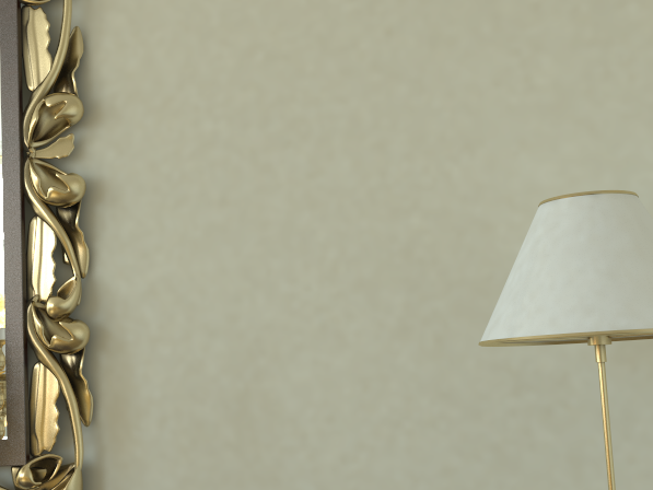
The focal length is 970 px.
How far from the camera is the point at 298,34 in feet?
6.84

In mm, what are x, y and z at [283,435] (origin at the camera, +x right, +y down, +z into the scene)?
(-88, 392, 1981)

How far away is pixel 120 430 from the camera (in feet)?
6.76

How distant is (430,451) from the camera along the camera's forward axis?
6.28 feet

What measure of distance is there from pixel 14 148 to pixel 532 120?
112cm

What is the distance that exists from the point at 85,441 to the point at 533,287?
3.55ft

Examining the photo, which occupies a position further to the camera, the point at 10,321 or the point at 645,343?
the point at 10,321

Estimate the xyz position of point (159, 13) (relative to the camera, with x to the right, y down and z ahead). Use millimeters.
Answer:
(-373, -514, 2163)

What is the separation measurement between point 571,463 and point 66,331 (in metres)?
1.09

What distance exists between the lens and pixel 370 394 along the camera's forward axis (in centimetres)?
195

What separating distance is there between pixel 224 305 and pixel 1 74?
734mm

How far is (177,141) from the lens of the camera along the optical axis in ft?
6.93

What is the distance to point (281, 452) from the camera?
1978 millimetres

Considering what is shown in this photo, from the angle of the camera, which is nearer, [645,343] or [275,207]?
[645,343]

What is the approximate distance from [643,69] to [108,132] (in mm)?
1128

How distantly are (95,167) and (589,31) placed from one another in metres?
1.08

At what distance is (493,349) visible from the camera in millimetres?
1912

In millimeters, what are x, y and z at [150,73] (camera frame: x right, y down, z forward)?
(-391, -379, 2149)

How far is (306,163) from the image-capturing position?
2043 millimetres

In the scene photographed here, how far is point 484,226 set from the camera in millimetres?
1947

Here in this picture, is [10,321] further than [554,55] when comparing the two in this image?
Yes
